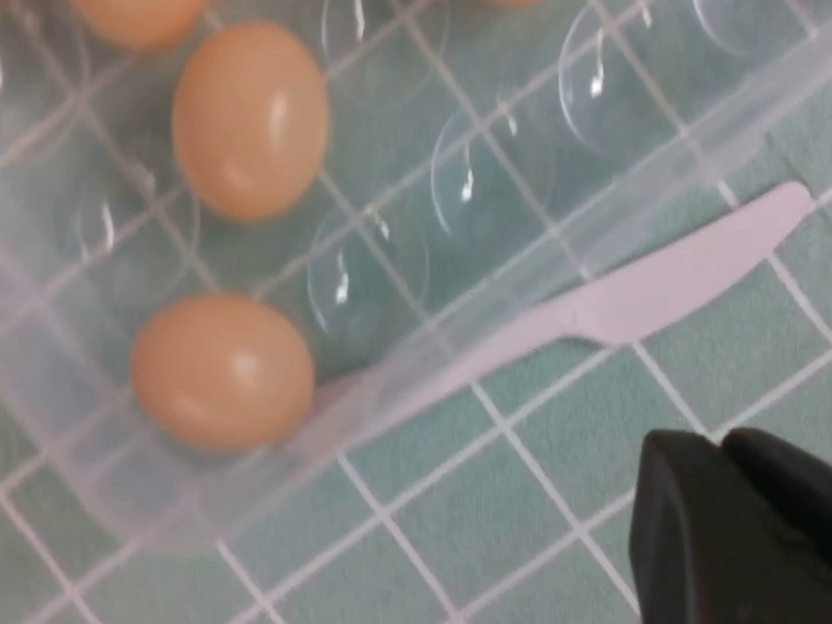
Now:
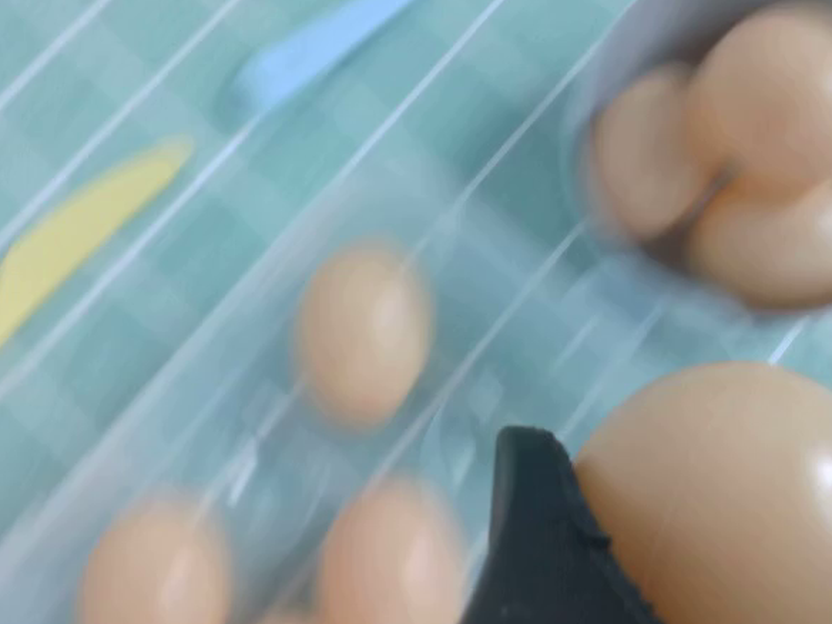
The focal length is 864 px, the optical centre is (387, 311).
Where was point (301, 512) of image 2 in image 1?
out of view
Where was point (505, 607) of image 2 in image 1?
on the gripper
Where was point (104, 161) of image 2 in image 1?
out of view
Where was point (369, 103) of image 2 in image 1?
out of view
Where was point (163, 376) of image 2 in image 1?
out of view
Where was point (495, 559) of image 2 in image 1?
on the gripper
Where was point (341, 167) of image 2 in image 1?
out of view
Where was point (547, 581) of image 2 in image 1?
on the gripper
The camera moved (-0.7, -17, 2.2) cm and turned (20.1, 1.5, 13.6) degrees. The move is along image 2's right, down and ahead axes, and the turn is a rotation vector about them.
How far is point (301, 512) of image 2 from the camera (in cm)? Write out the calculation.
Same point in image 1: out of view, so can't triangulate
Depth ≈ 29.3 cm
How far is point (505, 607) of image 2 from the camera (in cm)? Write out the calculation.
Same point in image 1: it moves with the camera, so can't triangulate
Depth ≈ 7.0 cm
